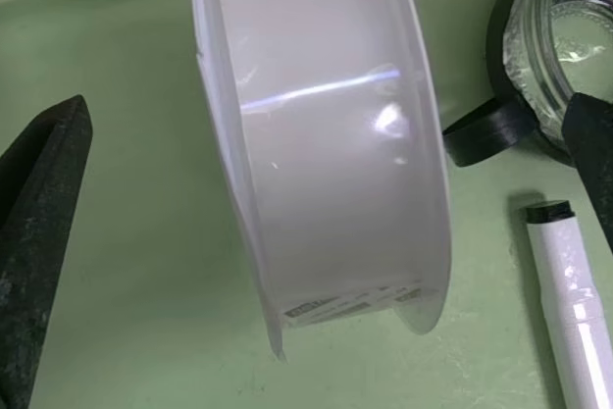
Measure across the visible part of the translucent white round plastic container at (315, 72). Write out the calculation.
Real span ~ 3.7 cm
Edge pixels: (217, 134), (432, 91)
Span in the image = sqrt((432 - 217)**2 + (134 - 91)**2) = 219 px
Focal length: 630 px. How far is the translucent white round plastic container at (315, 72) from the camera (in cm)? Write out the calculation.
Depth = focal length * real span / span in the image = 630 * 3.7 / 219 = 10.6 cm
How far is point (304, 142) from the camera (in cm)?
10.6
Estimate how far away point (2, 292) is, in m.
0.080
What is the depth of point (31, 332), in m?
0.090
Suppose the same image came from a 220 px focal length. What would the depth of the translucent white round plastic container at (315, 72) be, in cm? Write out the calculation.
Depth = focal length * real span / span in the image = 220 * 3.7 / 219 = 3.7 cm
